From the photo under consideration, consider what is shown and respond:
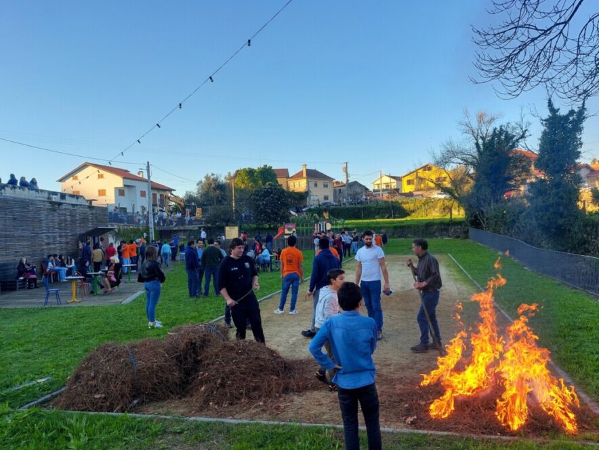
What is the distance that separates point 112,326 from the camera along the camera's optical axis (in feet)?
31.8

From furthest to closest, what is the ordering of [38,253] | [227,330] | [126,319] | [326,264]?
[38,253] > [126,319] > [326,264] > [227,330]

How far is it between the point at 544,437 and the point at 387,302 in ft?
26.5

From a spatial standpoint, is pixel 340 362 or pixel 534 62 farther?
pixel 534 62

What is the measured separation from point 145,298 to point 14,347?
6273 mm

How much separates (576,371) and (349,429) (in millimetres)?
4045

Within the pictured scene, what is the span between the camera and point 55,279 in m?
21.0

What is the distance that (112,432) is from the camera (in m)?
4.51

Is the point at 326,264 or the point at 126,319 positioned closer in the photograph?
the point at 326,264

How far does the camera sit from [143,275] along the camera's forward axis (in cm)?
920

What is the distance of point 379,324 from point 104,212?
24.8m

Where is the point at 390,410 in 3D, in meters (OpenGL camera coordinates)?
(0.99, -2.02, -4.77)

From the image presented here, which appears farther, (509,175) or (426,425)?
(509,175)

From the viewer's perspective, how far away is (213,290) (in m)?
14.9

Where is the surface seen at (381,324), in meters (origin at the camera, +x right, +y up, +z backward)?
(1.44, -1.72, -7.66)

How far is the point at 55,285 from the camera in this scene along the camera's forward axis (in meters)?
19.7

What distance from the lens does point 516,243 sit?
22721 millimetres

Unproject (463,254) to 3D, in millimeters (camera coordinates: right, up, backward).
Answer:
(10439, -1858, -27874)

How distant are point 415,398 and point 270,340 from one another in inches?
142

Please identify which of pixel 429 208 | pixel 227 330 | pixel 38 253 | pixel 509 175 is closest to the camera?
pixel 227 330

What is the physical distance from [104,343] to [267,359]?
218 cm

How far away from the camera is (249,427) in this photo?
448cm

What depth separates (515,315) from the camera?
30.7 ft
